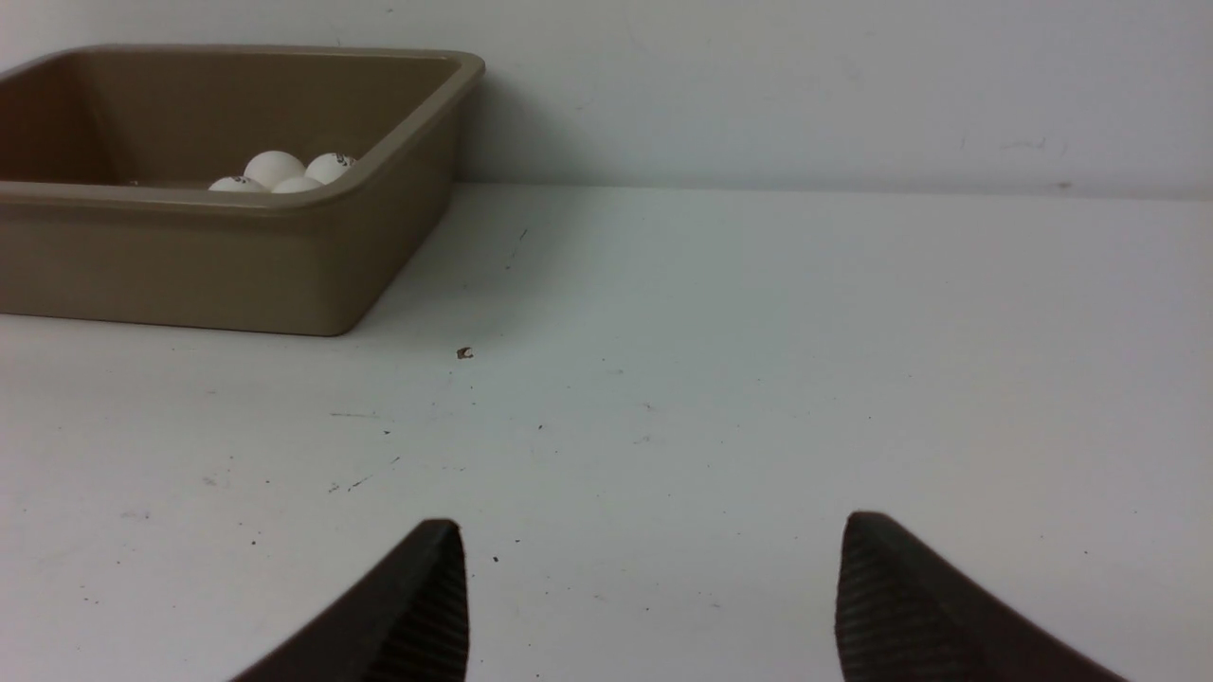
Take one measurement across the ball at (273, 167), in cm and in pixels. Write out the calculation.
Real size ≈ 3.1 cm
Edges: (249, 177), (296, 158)
Size in the image = sqrt((296 - 249)^2 + (177 - 158)^2) = 51 px
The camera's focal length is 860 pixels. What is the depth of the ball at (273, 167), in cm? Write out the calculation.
Distance from the camera = focal length * real size / size in the image = 860 * 3.1 / 51 = 52.3 cm
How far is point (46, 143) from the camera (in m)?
0.541
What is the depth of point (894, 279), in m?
0.477
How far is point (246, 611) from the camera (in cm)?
30.3
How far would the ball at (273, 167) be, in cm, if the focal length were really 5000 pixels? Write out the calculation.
Distance from the camera = focal length * real size / size in the image = 5000 * 3.1 / 51 = 303.9 cm
